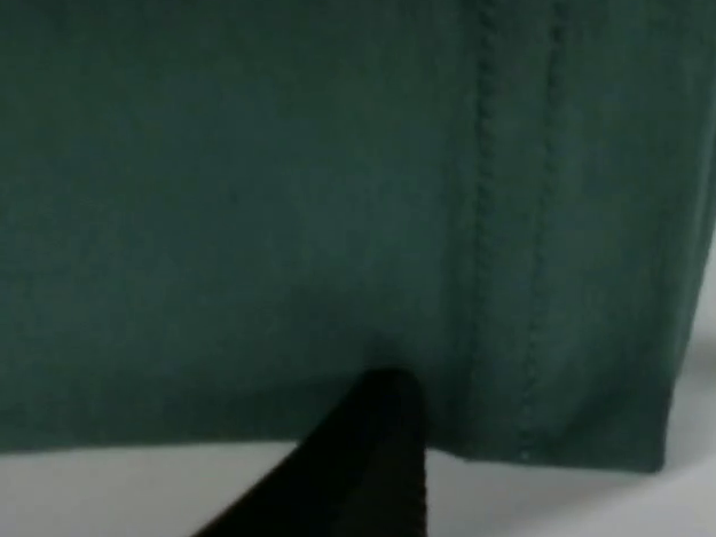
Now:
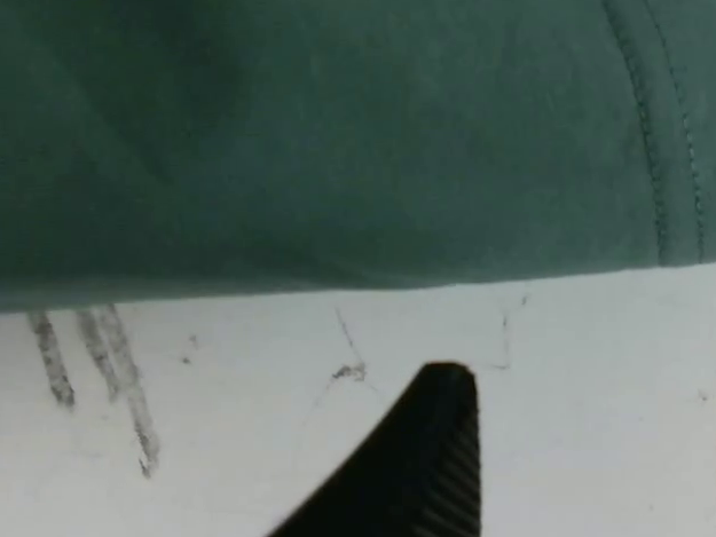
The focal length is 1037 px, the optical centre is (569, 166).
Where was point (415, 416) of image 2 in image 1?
on the gripper
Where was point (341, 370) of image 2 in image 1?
out of view
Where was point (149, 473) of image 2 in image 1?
out of view
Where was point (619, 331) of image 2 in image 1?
out of view
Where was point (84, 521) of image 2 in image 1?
out of view
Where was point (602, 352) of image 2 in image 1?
out of view
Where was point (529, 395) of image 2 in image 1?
out of view
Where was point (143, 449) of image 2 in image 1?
out of view
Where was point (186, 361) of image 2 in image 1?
out of view
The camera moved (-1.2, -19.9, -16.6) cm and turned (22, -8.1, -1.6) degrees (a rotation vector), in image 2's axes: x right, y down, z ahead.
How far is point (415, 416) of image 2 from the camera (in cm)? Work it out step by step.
Same point in image 1: it moves with the camera, so can't triangulate
Estimated depth ~ 10.0 cm
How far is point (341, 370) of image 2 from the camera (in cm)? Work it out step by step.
Same point in image 1: out of view, so can't triangulate
Estimated depth ~ 21.8 cm
